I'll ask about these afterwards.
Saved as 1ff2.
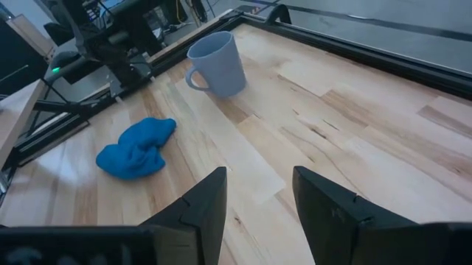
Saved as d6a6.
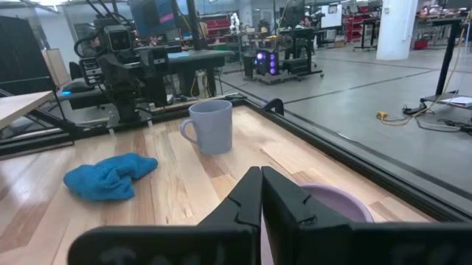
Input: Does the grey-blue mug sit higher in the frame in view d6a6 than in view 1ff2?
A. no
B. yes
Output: A.
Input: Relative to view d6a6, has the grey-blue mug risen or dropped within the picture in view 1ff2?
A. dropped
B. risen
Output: B.
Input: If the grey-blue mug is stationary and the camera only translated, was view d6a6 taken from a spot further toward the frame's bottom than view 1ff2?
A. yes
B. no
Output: B.
